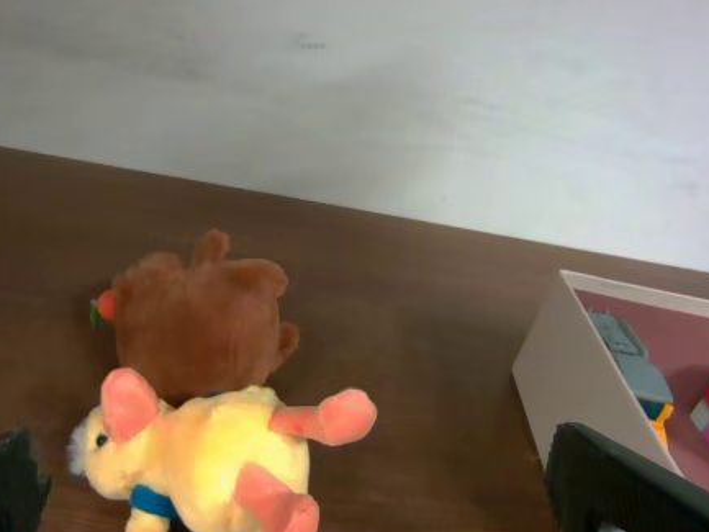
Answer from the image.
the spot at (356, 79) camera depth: 22.1 inches
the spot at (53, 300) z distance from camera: 14.6 inches
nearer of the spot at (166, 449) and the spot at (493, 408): the spot at (166, 449)
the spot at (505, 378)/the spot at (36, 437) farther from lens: the spot at (505, 378)
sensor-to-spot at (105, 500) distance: 9.9 inches
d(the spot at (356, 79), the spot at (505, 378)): 13.3 inches
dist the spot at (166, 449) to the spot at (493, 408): 9.3 inches
